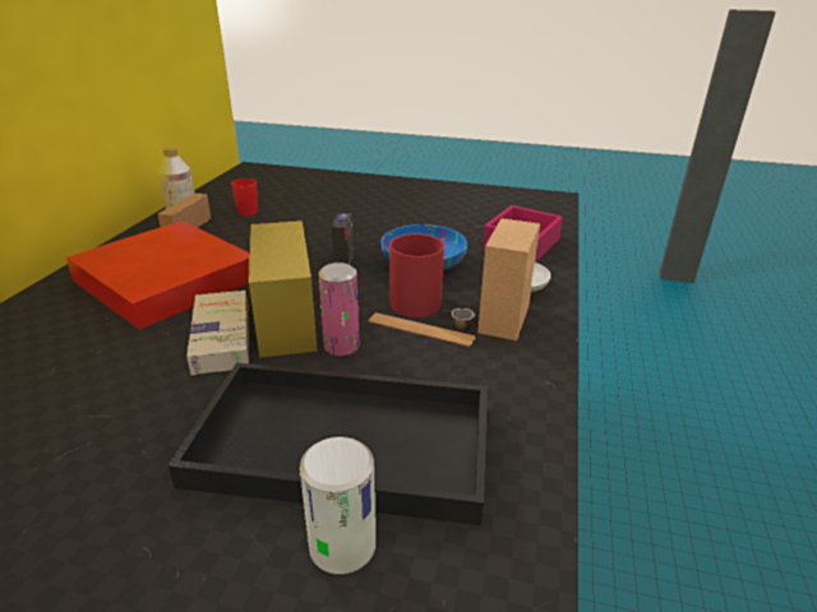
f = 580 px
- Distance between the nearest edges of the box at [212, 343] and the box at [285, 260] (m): 0.016 m
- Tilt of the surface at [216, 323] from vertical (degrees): 90°
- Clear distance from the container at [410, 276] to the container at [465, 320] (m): 0.040 m
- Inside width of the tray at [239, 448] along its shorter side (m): 0.173 m
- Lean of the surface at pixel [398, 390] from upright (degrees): 1°
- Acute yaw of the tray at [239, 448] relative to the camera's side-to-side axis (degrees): 8°
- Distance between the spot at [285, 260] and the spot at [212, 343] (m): 0.159 m
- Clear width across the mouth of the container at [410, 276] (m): 0.084 m
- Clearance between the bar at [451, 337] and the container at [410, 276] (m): 0.016 m
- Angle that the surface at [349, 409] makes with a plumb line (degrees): 90°
